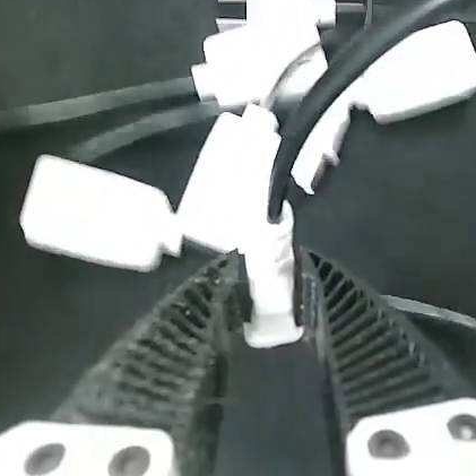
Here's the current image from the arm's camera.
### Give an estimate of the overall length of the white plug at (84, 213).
6.0 centimetres

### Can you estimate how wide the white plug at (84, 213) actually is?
3.4 centimetres

